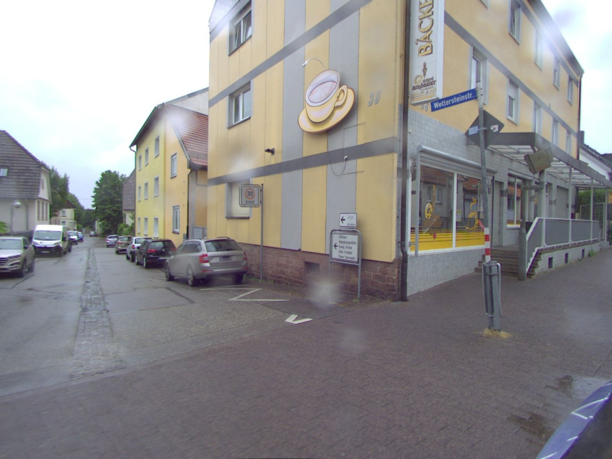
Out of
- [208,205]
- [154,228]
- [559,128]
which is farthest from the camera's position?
[154,228]

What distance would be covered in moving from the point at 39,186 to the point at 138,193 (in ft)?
28.3

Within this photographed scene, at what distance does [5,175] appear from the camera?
30.8 metres

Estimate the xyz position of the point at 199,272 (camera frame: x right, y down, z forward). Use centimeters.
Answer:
(-319, 123, 1115)

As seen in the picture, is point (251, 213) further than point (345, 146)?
Yes

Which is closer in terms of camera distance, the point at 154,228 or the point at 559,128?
the point at 559,128

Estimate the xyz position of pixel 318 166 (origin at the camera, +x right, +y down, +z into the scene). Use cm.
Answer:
(30, -157, 992)

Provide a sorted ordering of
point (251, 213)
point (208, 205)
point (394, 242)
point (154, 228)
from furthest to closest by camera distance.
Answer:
point (154, 228) → point (208, 205) → point (251, 213) → point (394, 242)

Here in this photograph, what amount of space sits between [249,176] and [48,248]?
2255 cm

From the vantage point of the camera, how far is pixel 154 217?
27.7m

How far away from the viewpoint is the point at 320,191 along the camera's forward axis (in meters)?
9.87

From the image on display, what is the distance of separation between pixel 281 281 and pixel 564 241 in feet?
30.9

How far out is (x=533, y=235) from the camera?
34.1 feet

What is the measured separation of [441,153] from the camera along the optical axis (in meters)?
8.86

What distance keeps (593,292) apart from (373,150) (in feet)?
18.0

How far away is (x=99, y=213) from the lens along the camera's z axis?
74.9m

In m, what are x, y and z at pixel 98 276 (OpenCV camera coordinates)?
(-9.02, 1.96, 15.95)

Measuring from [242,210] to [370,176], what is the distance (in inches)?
263

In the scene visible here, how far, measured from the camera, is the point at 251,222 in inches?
509

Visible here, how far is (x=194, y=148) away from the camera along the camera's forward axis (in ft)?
66.8

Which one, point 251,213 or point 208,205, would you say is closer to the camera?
point 251,213

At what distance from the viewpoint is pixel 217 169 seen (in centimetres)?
1542

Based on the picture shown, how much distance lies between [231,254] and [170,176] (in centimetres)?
1406
